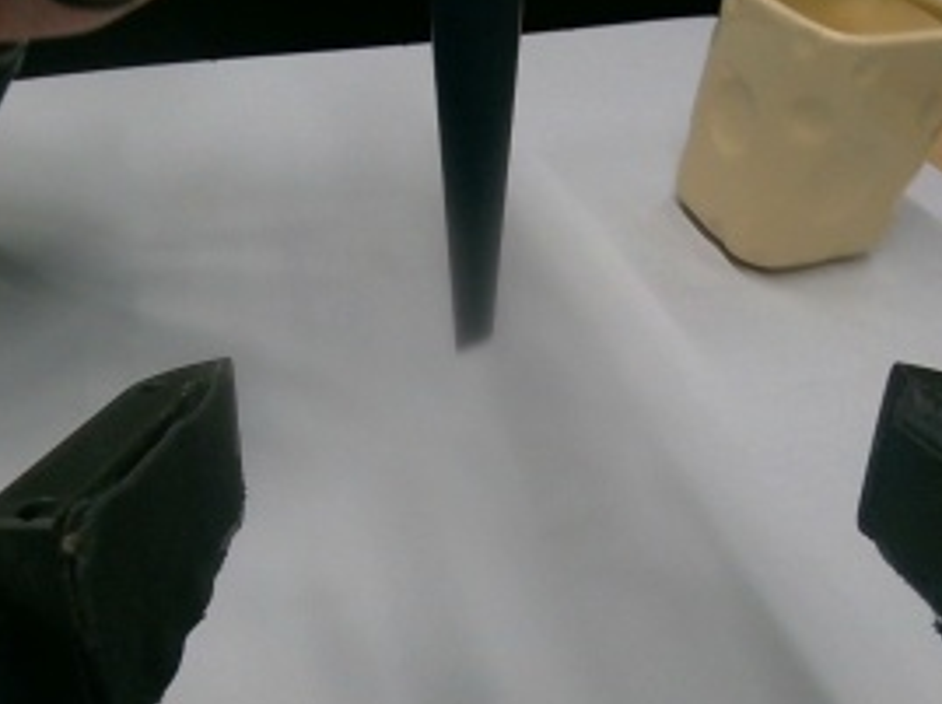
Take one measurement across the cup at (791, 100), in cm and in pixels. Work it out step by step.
Real span ≈ 9.9 cm
Edge pixels: (710, 60), (920, 165)
Apparent span = sqrt((920 - 710)^2 + (165 - 60)^2) = 235 px
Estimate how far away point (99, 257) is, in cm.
34.1
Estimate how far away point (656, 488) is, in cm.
26.4
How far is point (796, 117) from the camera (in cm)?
29.5
